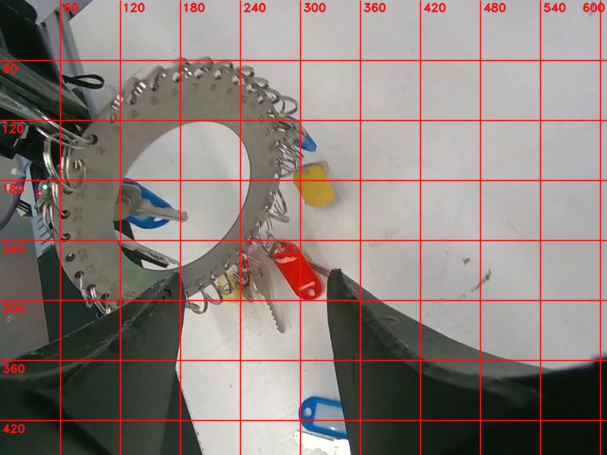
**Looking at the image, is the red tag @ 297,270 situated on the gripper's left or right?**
Right

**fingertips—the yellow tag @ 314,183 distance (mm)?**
172 millimeters

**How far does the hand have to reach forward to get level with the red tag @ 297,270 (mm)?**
89 millimeters

